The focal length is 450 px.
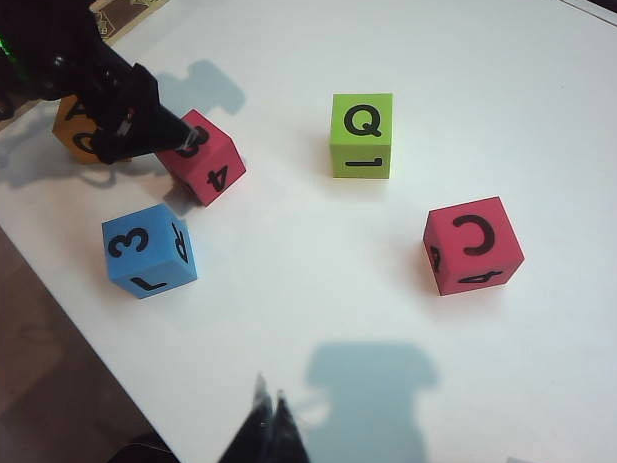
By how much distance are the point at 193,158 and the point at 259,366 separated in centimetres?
17.4

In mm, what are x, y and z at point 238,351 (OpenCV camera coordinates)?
(-54, 93, 352)

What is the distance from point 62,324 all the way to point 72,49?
107.3 centimetres

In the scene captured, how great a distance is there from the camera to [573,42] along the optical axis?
1.441 ft

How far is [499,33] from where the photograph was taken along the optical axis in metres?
0.46

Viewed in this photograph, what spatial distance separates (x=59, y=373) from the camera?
1.12 meters

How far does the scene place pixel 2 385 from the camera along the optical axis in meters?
1.12

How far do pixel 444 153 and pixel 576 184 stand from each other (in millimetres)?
109

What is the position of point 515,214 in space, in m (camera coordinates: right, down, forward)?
(0.169, -0.014, 0.372)

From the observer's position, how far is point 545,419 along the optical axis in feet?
1.00

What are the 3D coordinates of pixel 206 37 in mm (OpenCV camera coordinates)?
(-112, -214, 506)

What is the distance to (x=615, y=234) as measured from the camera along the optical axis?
354mm

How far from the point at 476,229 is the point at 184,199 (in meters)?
0.25

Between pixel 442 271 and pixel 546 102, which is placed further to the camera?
pixel 546 102

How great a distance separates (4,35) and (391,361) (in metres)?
0.32

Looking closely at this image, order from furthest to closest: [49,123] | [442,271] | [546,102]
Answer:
[49,123]
[546,102]
[442,271]

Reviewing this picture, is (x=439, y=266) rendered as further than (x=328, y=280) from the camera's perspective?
No

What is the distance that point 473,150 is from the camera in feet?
1.32

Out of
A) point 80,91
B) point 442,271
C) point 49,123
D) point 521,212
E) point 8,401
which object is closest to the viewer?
point 80,91

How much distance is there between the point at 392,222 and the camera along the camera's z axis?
15.05 inches

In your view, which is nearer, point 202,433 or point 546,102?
point 202,433

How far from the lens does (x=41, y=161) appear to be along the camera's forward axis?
18.08 inches

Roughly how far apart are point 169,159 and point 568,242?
12.83 inches
